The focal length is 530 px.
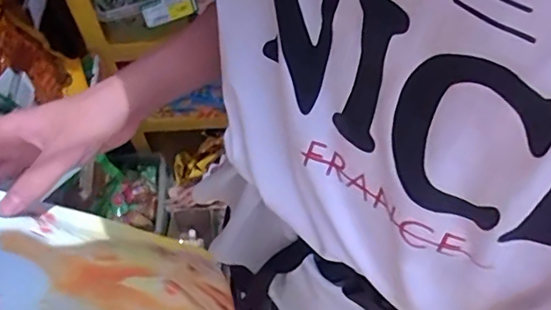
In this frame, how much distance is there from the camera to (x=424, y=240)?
316 mm

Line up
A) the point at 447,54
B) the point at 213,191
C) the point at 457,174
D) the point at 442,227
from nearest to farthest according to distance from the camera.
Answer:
the point at 447,54 → the point at 457,174 → the point at 442,227 → the point at 213,191

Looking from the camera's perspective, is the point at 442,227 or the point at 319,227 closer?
the point at 442,227

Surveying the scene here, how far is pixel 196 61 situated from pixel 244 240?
0.597 ft

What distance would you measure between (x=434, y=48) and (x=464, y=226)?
0.10 metres

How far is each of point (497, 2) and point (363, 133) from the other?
0.397ft

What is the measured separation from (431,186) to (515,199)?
1.63 inches

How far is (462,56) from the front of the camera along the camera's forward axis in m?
0.23

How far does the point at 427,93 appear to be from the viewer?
0.850ft

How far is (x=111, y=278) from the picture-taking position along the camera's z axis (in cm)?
33.6

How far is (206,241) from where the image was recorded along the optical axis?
4.356ft

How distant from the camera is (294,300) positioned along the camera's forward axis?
500mm

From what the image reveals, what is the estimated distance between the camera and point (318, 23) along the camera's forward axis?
299 millimetres

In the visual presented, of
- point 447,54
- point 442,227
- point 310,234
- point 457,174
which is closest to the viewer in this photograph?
point 447,54

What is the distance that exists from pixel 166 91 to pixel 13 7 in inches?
15.40

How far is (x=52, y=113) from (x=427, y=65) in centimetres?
26.0

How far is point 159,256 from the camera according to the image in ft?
1.27

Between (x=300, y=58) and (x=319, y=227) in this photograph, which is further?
(x=319, y=227)

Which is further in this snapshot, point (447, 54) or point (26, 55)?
point (26, 55)

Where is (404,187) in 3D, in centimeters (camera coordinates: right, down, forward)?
(7.0, 1.7, 30.3)

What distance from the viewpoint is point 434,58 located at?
0.24 m

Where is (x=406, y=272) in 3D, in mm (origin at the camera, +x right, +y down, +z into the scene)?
(80, 72, 346)

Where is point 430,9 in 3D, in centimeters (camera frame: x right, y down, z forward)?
(6.6, -6.3, 22.9)
